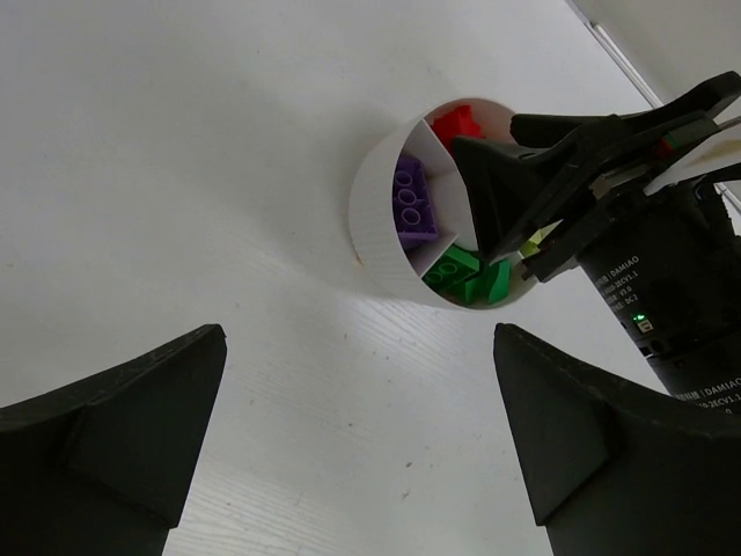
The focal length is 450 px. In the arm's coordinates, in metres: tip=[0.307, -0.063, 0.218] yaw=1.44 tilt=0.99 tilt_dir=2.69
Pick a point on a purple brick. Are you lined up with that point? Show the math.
Purple brick: pixel (411, 202)
Where the gripper would land if lowered straight down: (243, 313)
Gap right in the image ≈ 0.101 m
Gap up in the image ≈ 0.077 m
Image right, in the arm's axes = (cos(yaw), sin(yaw)) = (cos(1.44), sin(1.44)) = (0.130, 0.991)
Image up, in the arm's axes = (-sin(yaw), cos(yaw)) = (-0.991, 0.130)
Move = gap right * image right + gap up * image up = 0.101 * (0.130, 0.991) + 0.077 * (-0.991, 0.130) = (-0.063, 0.110) m
Target = tip + move = (0.307, -0.063) + (-0.063, 0.110) = (0.244, 0.047) m
Length of the move = sqrt((-0.063)^2 + 0.110^2) = 0.127 m
Lined up (within 0.02 m)? 0.127 >= 0.02, so no
